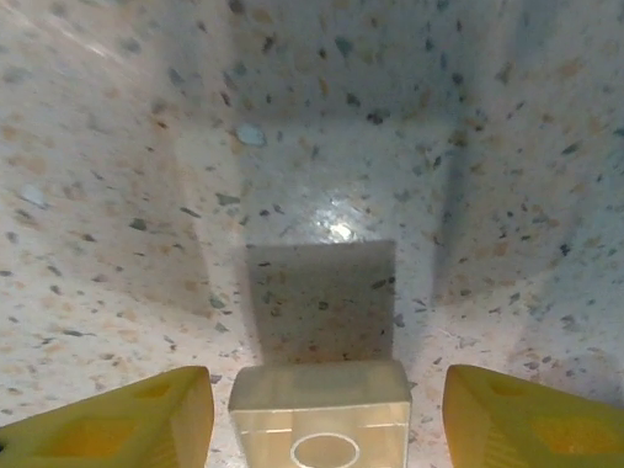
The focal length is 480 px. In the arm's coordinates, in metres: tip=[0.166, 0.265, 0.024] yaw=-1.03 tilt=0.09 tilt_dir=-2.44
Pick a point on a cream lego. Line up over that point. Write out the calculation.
Cream lego: at (319, 441)
Going straight down, the gripper lands at: (327, 390)
Offset right in the picture ≈ -0.002 m
Offset up in the picture ≈ -0.007 m
Picture right, in the arm's axes = (cos(yaw), sin(yaw)) = (cos(-1.03), sin(-1.03)) = (0.515, -0.857)
Picture up, in the arm's axes = (-sin(yaw), cos(yaw)) = (0.857, 0.515)
Move = offset right · picture right + offset up · picture up = -0.002 · (0.515, -0.857) + (-0.007) · (0.857, 0.515) = (-0.007, -0.002) m
Goal = tip + move = (0.166, 0.265) + (-0.007, -0.002) = (0.159, 0.263) m
Distance to move = √((-0.007)² + (-0.002)²) = 0.007 m
Already lined up (within 0.02 m)? 0.007 < 0.02, so yes
